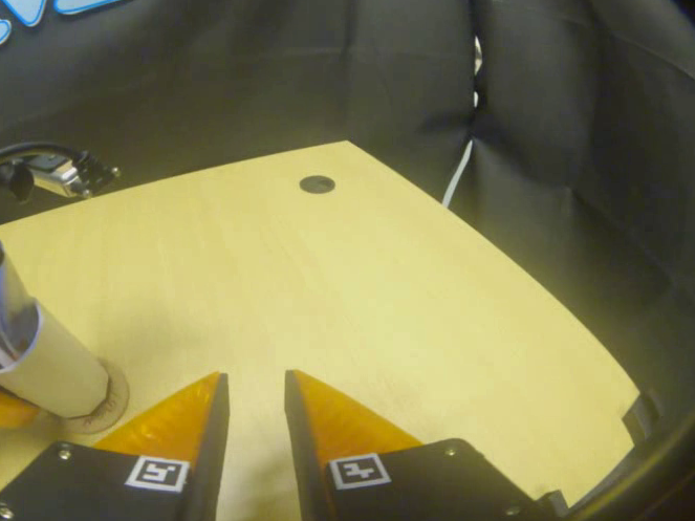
| deeper of the light wooden table at (321, 286) and the cup at (60, 365) | the light wooden table |
| the surface at (475, 329) range from camera | 341 millimeters |
| distance from camera to the surface at (75, 410) | 185 millimeters |
| the round tan coaster at (112, 410) observed depth | 214 millimeters |
| the surface at (178, 50) range from camera | 377 millimeters |
